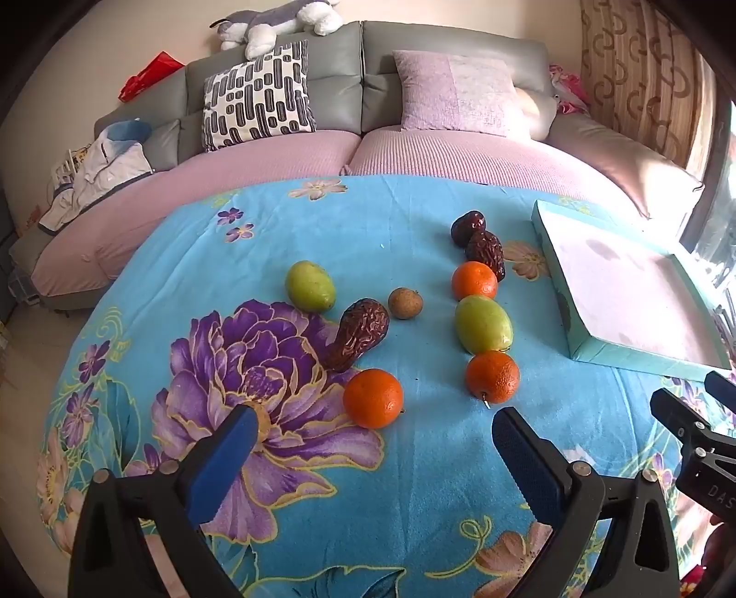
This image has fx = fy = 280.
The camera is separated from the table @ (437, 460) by 14.8 cm.
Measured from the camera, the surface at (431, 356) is 19.6 cm away.
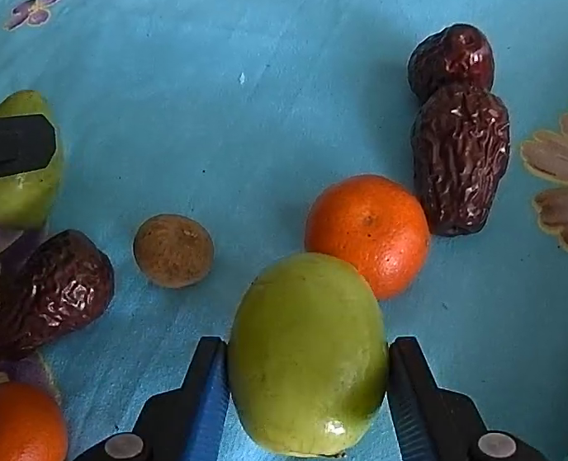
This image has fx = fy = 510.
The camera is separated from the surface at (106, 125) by 22.0 cm.
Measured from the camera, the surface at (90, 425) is 14.9 cm away.
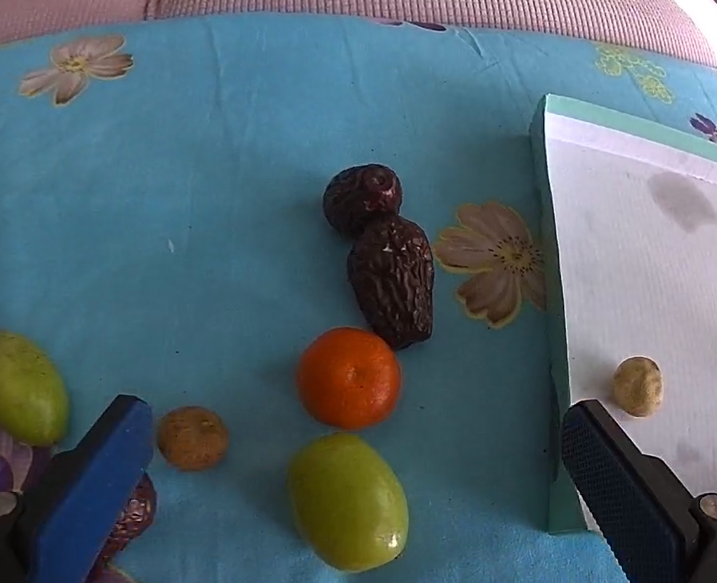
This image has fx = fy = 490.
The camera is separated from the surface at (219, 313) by 20.8 cm.
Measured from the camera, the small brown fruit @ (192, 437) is 16.2 cm away.
